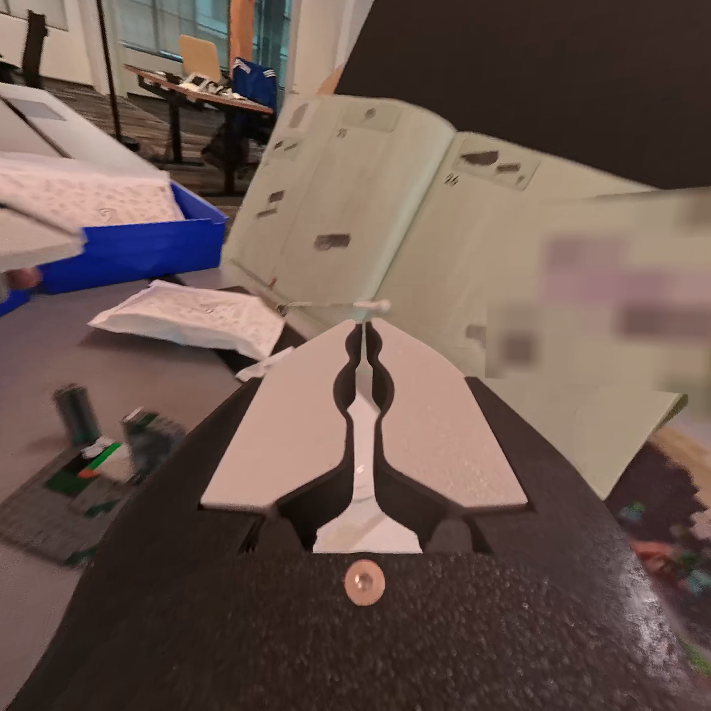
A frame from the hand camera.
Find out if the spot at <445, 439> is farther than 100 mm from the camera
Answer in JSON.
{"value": false}
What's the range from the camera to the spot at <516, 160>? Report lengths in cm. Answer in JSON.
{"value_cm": 21.8}
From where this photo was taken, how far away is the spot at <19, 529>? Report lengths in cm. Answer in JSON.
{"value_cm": 27.4}
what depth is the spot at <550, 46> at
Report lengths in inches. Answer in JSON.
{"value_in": 8.2}
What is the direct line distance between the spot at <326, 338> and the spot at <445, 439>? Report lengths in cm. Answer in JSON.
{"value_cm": 5.3}
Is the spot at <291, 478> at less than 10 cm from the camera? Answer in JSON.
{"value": true}
